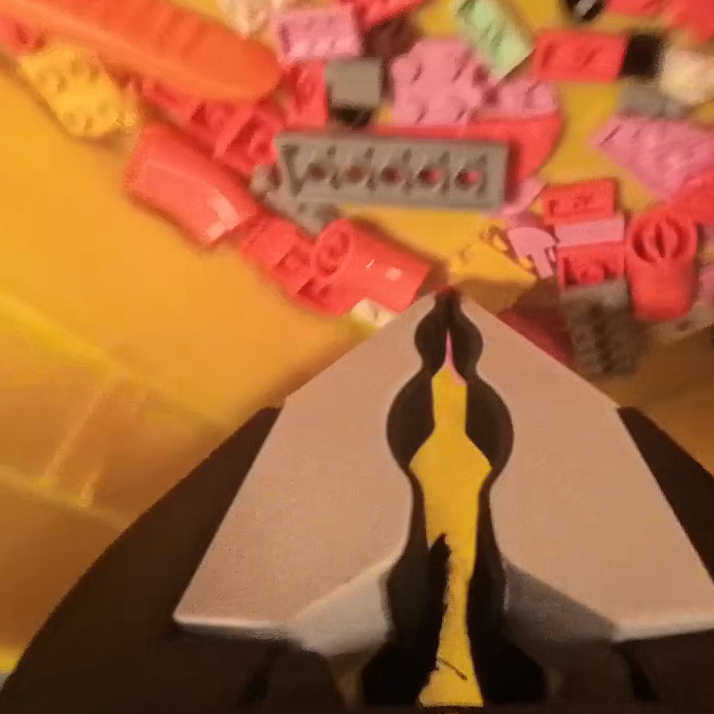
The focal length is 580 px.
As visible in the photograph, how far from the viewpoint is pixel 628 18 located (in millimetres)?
100

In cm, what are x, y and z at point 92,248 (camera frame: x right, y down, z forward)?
(-5.3, -2.3, 13.4)

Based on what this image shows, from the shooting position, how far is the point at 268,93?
125 millimetres

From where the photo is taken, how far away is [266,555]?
2.94 inches

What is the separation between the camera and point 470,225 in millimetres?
140

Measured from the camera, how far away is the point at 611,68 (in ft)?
0.338

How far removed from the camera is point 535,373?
101 mm

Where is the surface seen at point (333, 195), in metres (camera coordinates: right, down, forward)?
(-0.004, -0.036, 0.132)

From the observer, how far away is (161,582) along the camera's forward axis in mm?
74

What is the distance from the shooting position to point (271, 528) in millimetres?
78

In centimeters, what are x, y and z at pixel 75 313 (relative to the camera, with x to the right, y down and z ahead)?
(-5.3, -0.8, 12.6)

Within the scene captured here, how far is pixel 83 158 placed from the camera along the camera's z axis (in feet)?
0.456
